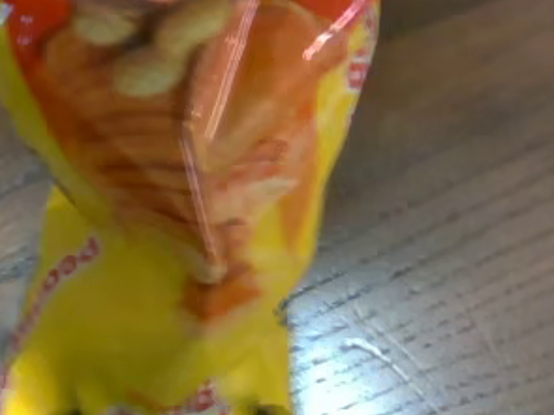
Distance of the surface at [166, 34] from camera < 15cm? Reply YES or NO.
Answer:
YES
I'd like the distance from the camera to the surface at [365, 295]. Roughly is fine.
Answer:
12cm
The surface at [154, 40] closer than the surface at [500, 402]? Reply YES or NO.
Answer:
YES
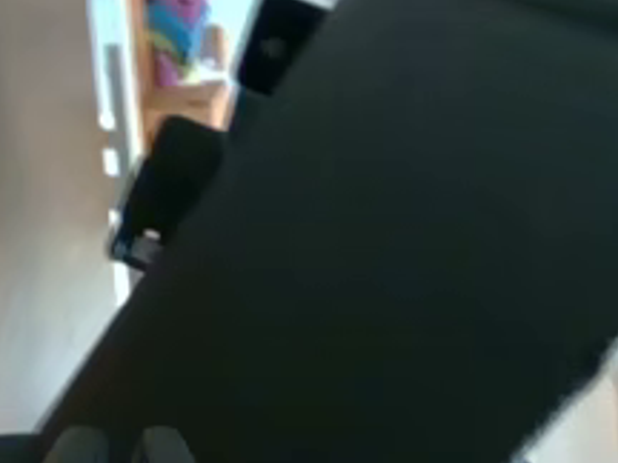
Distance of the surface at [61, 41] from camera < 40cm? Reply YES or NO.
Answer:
NO
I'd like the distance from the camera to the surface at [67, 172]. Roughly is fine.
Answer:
80cm
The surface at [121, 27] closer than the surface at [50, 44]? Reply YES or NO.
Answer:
NO
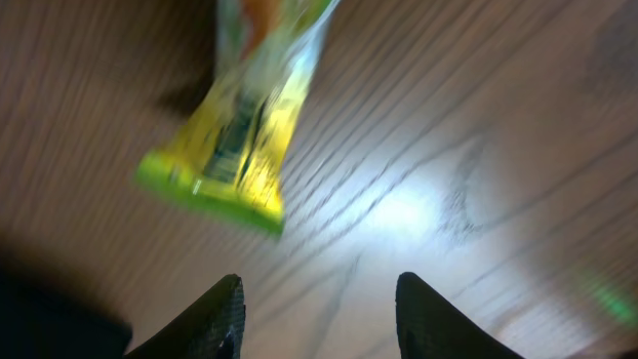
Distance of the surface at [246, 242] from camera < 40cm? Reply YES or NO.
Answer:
YES
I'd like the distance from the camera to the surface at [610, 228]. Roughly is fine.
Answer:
17cm
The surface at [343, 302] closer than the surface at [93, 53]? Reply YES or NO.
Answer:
NO
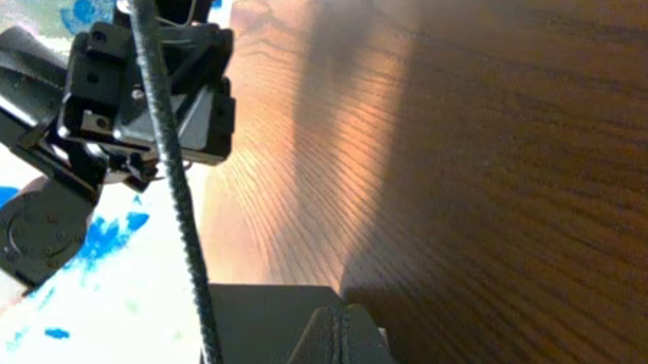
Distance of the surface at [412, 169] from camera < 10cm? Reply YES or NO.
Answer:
NO
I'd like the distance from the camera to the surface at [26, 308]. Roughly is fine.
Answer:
113cm
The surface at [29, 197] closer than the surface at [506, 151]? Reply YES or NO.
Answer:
NO
